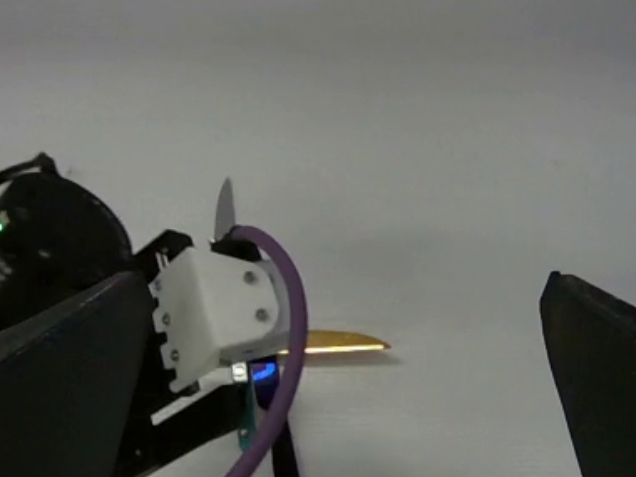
Which is closer to where the photo was taken from, pixel (89, 265) or pixel (481, 347)? Answer: Pixel (89, 265)
What depth would a depth sensor at the camera report for pixel (384, 189)? A rough figure will do. Answer: 0.56 metres
Say whether pixel (621, 82) is located less than 0.87 metres from the camera that shot this. Answer: Yes
Tell me how far it is between pixel (89, 265) and pixel (621, 82). A rough figure will do. Answer: 0.50 metres
Guess how far pixel (350, 225) is from the lens. A rough figure will do. Answer: 0.54 metres
Estimate the distance from the camera to pixel (449, 188). A rough figure will do. Answer: 0.55 metres
How far does pixel (630, 57) lie from the point of view of this shot? A rough figure will do. Answer: 0.58 metres
Based on this photo, what's the distance between pixel (384, 189) and pixel (449, 188)? A rough figure will do. Answer: 0.05 metres
